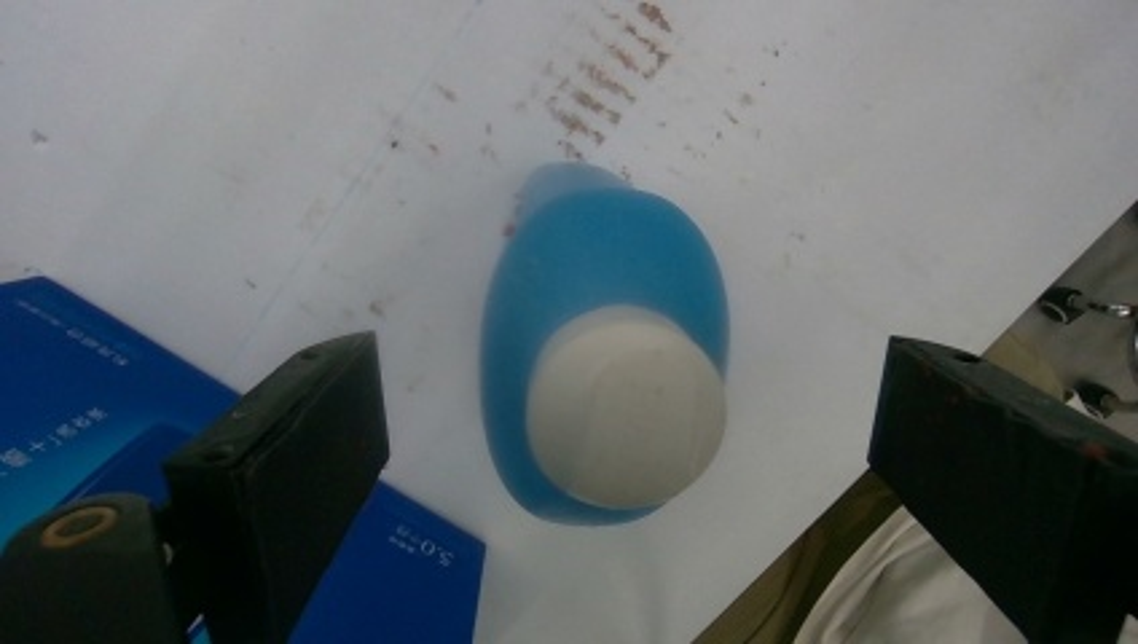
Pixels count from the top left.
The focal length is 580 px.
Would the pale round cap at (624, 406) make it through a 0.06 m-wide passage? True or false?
True.
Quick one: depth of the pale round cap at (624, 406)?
85 mm.
